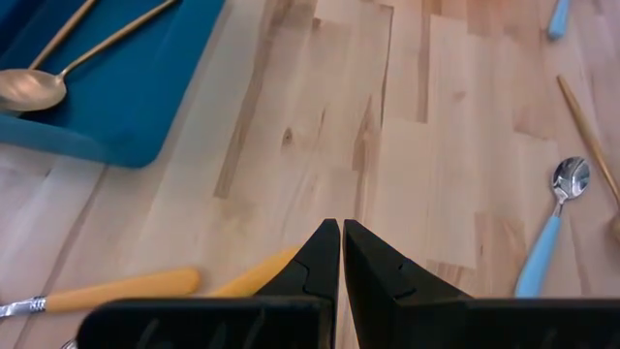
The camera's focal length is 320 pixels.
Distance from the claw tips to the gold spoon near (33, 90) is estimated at 29.1 cm.
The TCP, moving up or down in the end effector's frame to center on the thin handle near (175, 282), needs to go 8.9 cm down.
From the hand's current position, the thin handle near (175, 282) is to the left.
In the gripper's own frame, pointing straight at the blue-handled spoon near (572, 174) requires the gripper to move down.
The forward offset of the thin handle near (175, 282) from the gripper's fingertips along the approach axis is 8.5 cm.
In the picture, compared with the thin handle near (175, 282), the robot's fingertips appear higher.
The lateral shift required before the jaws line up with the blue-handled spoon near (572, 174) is 22.3 cm to the right.
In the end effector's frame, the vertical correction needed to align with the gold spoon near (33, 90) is 3.5 cm up.
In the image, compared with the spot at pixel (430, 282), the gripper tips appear higher.
